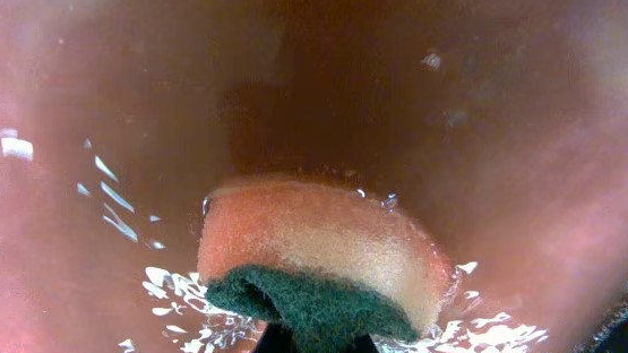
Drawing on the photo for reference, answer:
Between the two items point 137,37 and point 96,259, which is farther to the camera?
point 96,259

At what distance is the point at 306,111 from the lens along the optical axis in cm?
6.7

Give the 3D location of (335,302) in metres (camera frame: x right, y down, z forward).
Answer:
(0.004, 0.023, 0.068)

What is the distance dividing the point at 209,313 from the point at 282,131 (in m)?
0.051

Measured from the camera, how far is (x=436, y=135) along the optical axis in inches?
2.59

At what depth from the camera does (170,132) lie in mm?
71

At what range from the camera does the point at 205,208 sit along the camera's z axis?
0.077m

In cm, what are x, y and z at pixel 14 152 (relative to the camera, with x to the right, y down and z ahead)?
(-6.4, -0.5, 7.8)

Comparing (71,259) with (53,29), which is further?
(71,259)

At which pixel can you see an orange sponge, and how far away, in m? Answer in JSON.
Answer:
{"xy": [325, 247], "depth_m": 0.068}

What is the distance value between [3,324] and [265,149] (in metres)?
0.096

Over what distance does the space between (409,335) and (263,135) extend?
0.164ft

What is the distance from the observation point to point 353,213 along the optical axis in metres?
0.071

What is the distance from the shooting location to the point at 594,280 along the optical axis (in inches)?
3.00

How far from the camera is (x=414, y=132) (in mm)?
66

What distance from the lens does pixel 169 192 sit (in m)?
0.076
